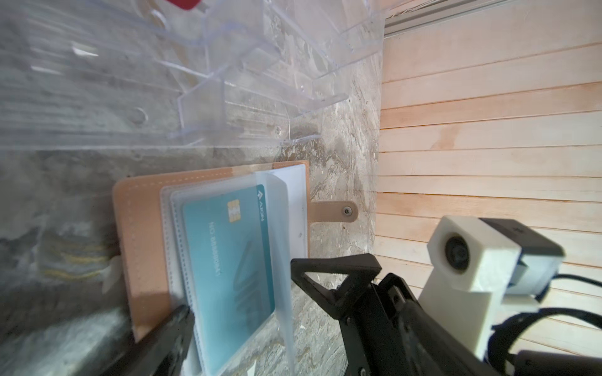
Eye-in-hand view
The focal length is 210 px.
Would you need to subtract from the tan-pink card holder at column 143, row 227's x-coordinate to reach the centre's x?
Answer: no
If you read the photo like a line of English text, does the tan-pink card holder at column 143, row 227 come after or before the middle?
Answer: before
